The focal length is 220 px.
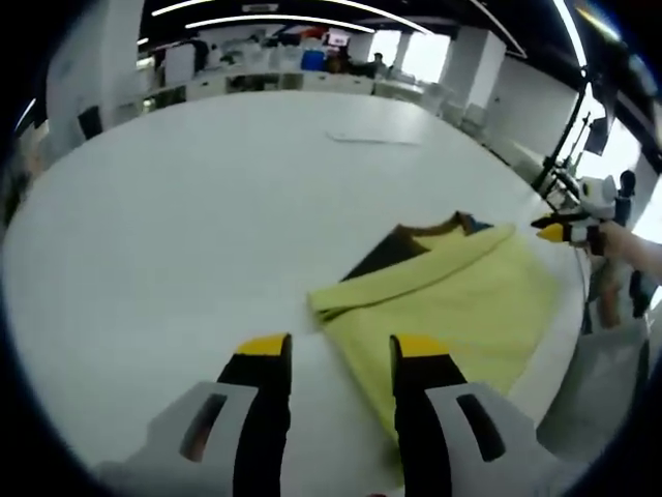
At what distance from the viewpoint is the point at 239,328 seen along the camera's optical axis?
5.91 inches

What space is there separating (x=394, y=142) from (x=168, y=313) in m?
0.528

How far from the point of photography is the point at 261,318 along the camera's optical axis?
160mm

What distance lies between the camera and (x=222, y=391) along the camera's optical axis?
0.057m

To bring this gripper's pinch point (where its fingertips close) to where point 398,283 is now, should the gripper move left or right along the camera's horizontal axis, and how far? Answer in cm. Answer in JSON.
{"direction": "right", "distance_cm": 5.7}

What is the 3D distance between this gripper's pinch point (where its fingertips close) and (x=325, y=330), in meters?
0.043

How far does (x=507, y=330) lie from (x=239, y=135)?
0.550 m

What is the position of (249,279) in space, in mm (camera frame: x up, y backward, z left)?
(-32, -182, 80)

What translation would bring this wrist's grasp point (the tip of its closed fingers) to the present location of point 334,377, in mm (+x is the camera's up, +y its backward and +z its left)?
(-47, -14, 1)

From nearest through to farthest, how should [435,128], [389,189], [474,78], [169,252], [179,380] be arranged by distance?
1. [179,380]
2. [169,252]
3. [389,189]
4. [435,128]
5. [474,78]

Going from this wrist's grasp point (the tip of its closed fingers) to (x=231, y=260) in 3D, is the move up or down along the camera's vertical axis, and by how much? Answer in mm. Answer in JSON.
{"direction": "up", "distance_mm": 34}

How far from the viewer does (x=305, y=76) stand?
5.590ft

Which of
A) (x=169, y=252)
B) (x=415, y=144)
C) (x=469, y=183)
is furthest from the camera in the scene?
(x=415, y=144)

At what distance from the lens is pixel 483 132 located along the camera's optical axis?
8.277 ft

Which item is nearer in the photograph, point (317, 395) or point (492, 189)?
point (317, 395)

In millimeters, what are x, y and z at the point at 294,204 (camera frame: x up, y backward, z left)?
(47, -258, 55)

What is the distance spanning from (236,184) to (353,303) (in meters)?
0.220

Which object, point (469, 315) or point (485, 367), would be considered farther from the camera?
point (469, 315)

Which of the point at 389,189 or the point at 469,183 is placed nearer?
the point at 389,189

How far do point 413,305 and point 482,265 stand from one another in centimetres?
13.2

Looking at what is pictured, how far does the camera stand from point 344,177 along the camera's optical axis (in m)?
0.319

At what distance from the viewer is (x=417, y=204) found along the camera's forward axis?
1.001 ft

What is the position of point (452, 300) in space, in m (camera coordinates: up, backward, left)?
(-0.059, -0.199, -0.115)

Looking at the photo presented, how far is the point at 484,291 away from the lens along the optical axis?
8.40 inches

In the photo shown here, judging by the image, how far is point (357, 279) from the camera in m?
0.190

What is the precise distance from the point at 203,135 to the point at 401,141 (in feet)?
1.542

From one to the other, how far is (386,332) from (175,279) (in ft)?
0.647
